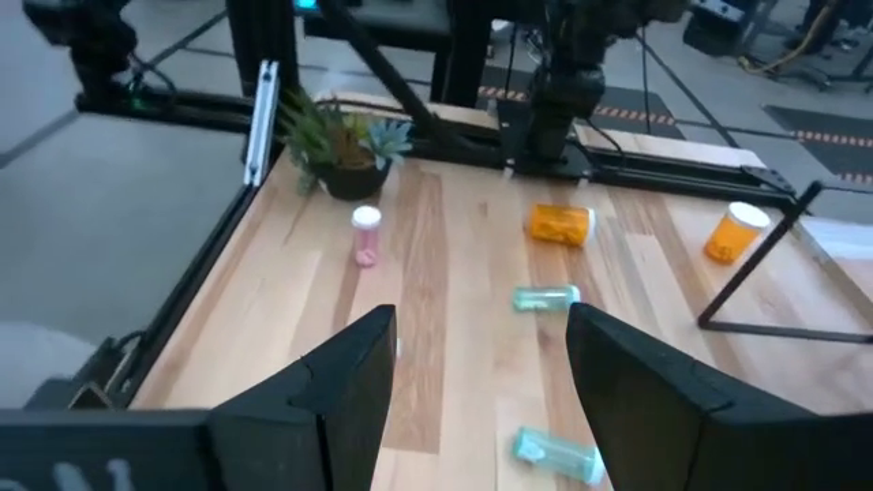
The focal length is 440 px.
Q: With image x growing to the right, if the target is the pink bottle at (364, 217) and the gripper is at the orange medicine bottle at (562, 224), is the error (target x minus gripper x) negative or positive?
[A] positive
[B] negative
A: [B]
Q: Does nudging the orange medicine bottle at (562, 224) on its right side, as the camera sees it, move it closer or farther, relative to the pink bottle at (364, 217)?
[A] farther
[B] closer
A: [B]
